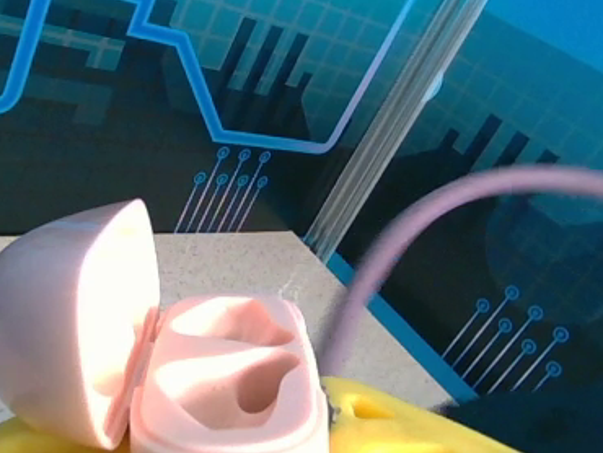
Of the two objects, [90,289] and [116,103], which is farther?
[116,103]

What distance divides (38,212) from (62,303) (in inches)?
25.94

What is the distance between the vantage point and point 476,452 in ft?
0.233

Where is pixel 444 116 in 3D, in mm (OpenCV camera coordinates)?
(196, -154, 901)

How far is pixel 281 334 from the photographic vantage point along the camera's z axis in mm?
83

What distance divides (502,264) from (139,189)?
0.470 meters

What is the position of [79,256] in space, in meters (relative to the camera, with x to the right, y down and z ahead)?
(-0.023, 0.003, 0.064)

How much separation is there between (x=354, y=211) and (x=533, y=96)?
0.997ft

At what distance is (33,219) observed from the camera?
664 mm

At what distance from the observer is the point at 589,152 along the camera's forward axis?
0.779 m

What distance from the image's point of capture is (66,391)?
60 mm

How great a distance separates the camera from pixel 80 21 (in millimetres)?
561

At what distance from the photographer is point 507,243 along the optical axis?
2.782ft

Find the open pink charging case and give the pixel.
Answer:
(227,419)

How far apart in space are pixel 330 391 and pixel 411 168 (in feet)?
2.866

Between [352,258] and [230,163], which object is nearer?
[230,163]

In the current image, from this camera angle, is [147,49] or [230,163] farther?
[230,163]

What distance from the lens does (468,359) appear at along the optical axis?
2.901ft
